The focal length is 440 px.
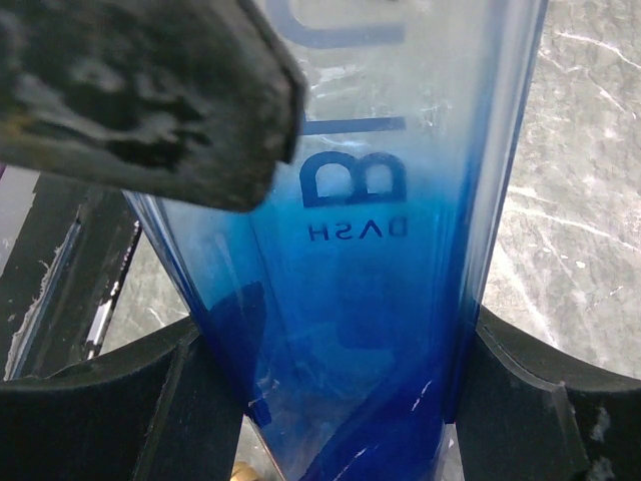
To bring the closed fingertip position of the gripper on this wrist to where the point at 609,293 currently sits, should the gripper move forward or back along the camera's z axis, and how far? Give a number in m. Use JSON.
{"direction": "forward", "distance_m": 0.082}

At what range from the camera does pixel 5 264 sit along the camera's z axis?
0.397m

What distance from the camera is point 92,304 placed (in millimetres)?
354

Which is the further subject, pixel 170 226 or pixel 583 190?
pixel 583 190

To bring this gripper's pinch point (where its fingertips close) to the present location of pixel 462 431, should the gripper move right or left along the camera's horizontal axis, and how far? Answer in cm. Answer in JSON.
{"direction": "right", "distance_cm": 2.5}

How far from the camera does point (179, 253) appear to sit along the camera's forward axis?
3.15 inches

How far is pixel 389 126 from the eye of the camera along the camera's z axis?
6.2cm

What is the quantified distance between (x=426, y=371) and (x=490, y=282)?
178 mm

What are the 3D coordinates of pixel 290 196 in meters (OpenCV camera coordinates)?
(-0.005, -0.007, 0.071)

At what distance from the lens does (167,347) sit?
92mm

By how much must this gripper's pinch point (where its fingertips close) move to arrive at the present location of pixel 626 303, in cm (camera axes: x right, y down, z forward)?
(16.2, 1.7, 7.8)

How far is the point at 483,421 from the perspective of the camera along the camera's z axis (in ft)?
0.286

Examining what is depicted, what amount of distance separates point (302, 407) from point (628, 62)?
0.316 meters

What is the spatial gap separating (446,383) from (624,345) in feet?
0.595

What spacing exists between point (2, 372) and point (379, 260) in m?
0.387

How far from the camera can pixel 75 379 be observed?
0.236 ft

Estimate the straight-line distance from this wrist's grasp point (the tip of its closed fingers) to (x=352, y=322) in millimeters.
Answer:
63

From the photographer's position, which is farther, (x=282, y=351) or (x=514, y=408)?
(x=282, y=351)

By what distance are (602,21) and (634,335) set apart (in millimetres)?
224

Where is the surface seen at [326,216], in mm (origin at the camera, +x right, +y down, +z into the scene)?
(1, -4, 72)

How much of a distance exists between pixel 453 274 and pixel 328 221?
0.026m

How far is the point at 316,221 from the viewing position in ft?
0.238

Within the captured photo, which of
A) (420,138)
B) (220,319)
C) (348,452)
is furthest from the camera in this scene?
(348,452)

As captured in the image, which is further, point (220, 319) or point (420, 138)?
point (220, 319)

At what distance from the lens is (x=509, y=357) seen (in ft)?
0.257

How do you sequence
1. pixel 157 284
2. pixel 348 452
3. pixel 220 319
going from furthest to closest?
pixel 157 284, pixel 348 452, pixel 220 319

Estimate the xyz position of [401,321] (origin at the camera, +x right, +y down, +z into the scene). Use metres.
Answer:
(0.016, 0.016, 0.086)
